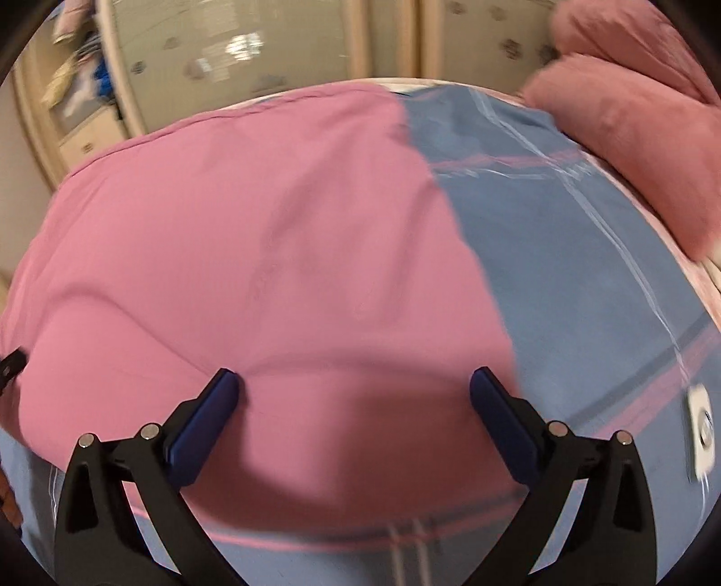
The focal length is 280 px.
Find how much deeper the surface at (174, 88) is than the surface at (588, 357) in this image.
Options: 0.575 metres | 0.406 metres
0.406 metres
distance camera the surface at (273, 510)
Options: 0.049 metres | 0.086 metres
0.086 metres
What's the depth to the surface at (262, 472)?
Options: 0.160 metres | 0.273 metres | 0.055 metres | 0.094 metres
0.094 metres
Does the surface at (541, 147) appear closer to the camera than the surface at (486, 86) in this picture?
Options: Yes | No
Yes
